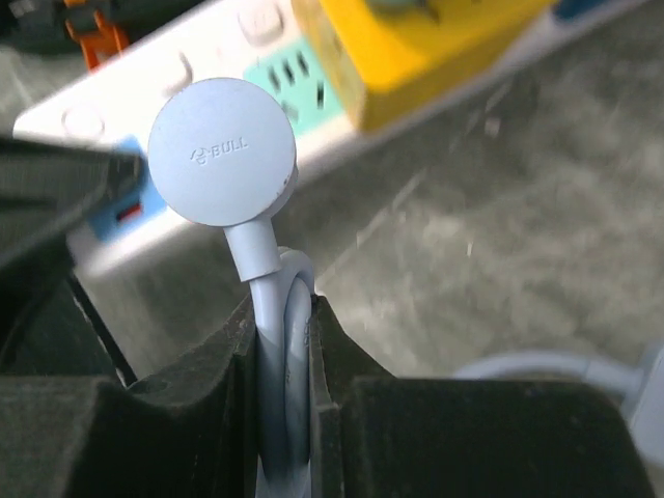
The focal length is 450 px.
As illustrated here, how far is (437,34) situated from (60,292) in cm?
31.8

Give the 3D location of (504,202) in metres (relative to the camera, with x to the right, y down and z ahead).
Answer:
(0.081, -0.022, 0.217)

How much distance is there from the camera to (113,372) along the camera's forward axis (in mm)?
295

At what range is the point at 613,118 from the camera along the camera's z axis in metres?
0.204

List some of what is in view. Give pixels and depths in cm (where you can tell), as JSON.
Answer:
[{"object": "round light blue plug", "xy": [222, 150], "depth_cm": 10.1}, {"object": "light blue cable", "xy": [283, 312]}]

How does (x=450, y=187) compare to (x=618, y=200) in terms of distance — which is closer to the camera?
(x=618, y=200)

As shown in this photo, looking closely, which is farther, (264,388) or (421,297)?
(421,297)

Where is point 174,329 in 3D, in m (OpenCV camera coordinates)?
(-0.101, 0.051, 0.281)

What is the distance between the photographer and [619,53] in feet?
0.674

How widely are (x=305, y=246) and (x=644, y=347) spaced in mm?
162

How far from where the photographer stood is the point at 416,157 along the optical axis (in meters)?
0.235

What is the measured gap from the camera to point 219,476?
0.208 ft

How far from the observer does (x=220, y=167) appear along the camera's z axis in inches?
3.99

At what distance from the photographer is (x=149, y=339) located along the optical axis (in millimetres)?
288

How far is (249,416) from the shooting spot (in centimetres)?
9.0

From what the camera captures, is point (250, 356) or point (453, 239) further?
point (453, 239)

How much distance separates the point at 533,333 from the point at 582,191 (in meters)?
0.067

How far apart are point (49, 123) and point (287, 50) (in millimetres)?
106
